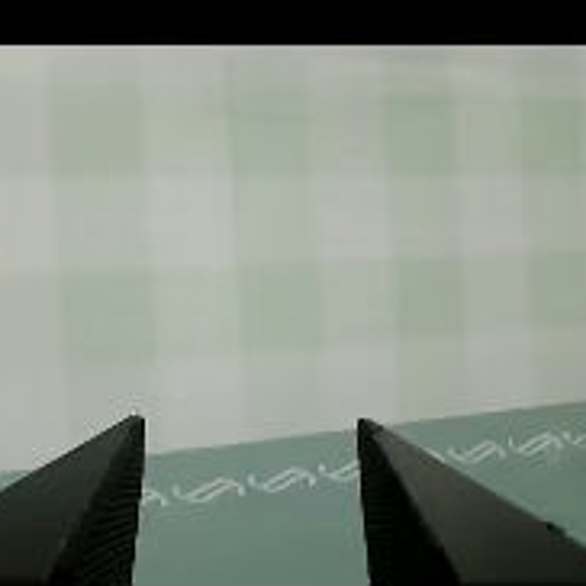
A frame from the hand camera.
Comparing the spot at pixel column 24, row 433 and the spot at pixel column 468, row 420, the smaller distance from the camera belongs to the spot at pixel column 24, row 433.
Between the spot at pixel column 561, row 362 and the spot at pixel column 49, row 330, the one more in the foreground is the spot at pixel column 49, row 330.
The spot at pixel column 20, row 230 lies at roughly 313 mm from the camera.
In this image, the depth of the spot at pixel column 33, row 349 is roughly 312 mm.
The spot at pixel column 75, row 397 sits 318 mm from the camera.
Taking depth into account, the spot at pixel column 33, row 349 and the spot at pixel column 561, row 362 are 264 mm apart.
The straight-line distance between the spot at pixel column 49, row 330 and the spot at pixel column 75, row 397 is 30 mm.
